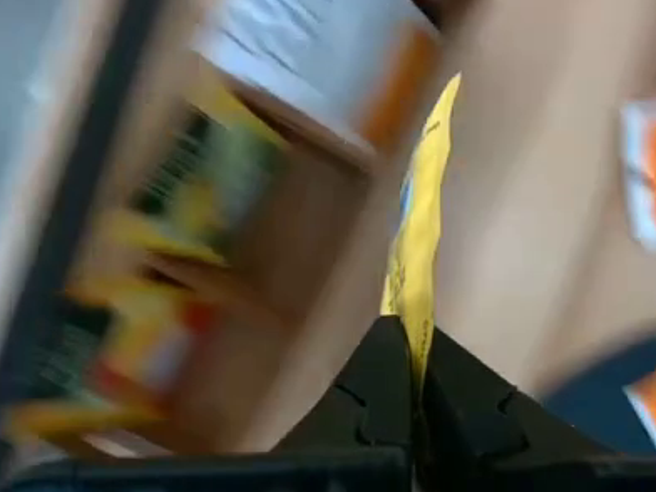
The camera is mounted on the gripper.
<question>Give me the difference in range between the wooden tray seen at [243, 261] and the spot at pixel [256, 30], the first being farther. In centimetres, please. Answer in JSON.</question>
<answer>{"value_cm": 6.4}</answer>
<question>Give me the difference in range between the spot at pixel [625, 315] and the spot at pixel [281, 112], the first being farther. In centimetres, please. Answer in JSON.</question>
<answer>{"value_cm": 4.7}</answer>
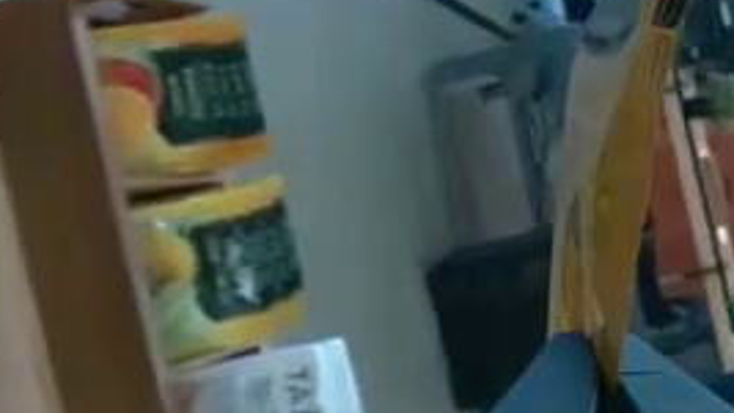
<question>Give me the difference in range between the spot at pixel [413, 111] and the thin yellow-orange tea packet seen at [611, 177], the first being farther. In centimetres, please. Answer in JSON.</question>
<answer>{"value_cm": 291.3}</answer>
<question>Give me the difference in range between the spot at pixel [727, 351] and the spot at pixel [83, 370], the first being farther. In centimetres, please. Answer in JSON.</question>
<answer>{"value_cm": 225.3}</answer>
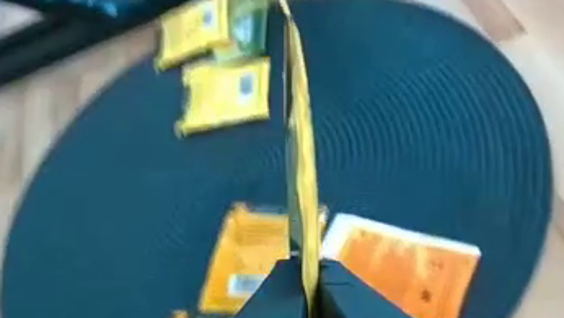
<question>Give me the difference in range between the spot at pixel [206, 38] and the black round mat seen at [434, 121], the first being farther. In centimetres, please. Answer in JSON.</question>
<answer>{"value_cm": 11.7}</answer>
